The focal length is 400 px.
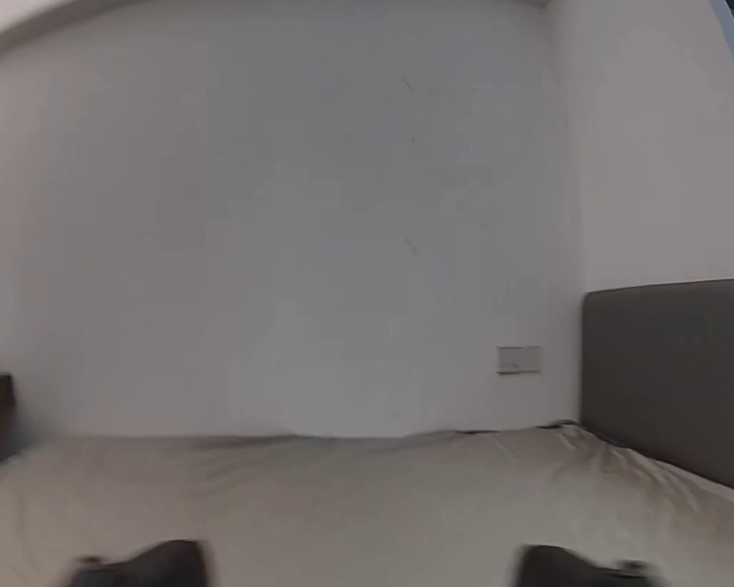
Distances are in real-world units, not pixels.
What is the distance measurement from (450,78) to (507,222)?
601mm

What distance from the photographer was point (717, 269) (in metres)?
0.78

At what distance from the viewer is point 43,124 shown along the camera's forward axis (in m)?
1.29

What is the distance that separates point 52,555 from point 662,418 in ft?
4.76

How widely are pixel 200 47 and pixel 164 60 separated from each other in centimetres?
15.4

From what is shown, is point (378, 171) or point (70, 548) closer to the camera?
point (70, 548)

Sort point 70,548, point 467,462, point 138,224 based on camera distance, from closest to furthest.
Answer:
1. point 70,548
2. point 467,462
3. point 138,224

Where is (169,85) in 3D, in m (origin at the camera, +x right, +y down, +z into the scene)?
(-0.747, -0.837, 1.342)

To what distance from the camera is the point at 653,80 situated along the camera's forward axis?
37.14 inches

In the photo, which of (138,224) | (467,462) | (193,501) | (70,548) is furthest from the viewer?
(138,224)

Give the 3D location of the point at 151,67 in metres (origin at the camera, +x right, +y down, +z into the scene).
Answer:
(-0.843, -0.946, 1.343)

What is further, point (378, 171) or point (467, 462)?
point (378, 171)

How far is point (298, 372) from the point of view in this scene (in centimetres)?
129.8

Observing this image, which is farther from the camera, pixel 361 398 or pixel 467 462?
pixel 361 398

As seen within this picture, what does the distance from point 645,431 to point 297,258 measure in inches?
47.59

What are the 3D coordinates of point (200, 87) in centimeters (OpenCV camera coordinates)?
(-61.4, -80.0, 134.9)

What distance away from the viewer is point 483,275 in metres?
1.37

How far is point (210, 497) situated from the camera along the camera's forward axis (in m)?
0.79

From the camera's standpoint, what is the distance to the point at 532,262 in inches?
54.50

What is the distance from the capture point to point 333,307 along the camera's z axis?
1.32m

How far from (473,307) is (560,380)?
43.4 centimetres

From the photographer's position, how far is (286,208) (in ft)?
4.39

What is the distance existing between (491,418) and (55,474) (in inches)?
55.51
